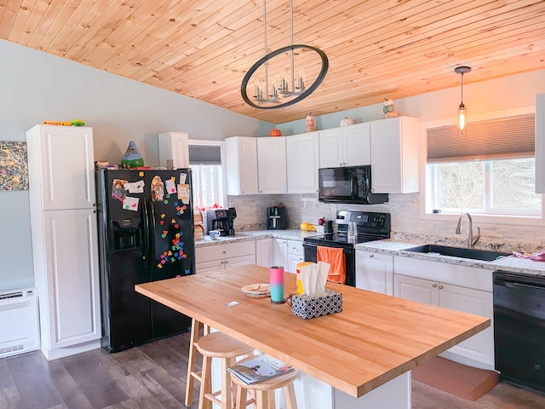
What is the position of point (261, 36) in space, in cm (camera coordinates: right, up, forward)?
(-8, 132, 326)

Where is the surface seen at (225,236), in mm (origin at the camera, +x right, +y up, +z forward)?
(-569, -385, 5016)

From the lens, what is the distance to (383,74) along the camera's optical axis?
3.74 meters

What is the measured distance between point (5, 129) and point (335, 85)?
316cm

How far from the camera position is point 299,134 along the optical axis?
17.0 feet

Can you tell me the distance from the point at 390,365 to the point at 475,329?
1.82 ft

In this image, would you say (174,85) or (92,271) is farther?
(174,85)

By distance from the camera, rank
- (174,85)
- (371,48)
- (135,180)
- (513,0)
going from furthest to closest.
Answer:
(174,85), (135,180), (371,48), (513,0)

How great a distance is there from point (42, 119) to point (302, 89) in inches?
120

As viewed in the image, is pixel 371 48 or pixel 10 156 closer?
pixel 371 48

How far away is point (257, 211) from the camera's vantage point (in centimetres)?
565

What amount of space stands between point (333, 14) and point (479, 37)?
1024 mm

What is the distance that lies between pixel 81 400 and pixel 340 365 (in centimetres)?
239

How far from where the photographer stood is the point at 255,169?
5.22m

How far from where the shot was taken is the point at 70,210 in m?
3.76

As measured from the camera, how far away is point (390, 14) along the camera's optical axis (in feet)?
9.07

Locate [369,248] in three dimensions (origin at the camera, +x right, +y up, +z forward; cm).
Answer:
(91, -41, 391)

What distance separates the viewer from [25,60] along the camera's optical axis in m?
3.96

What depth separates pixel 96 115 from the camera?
4.34 m

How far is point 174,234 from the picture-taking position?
410 centimetres

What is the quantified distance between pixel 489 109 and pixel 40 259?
421 cm

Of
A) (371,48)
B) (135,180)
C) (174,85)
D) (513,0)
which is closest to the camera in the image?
(513,0)

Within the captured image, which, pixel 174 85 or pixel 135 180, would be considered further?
pixel 174 85
